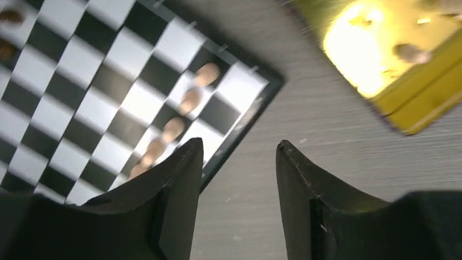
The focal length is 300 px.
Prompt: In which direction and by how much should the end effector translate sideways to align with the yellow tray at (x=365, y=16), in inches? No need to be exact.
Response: right by 4 in

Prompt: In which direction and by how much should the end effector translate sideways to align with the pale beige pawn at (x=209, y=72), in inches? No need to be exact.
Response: left by 1 in

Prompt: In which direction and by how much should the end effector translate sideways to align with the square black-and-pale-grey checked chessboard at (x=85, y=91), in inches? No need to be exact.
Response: left by 5 in

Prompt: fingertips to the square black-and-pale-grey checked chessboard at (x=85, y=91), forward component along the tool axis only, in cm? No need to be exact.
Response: 10 cm

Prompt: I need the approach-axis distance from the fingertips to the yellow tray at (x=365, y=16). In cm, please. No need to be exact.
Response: 14 cm

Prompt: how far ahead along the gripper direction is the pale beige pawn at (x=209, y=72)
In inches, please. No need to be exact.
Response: 4 in

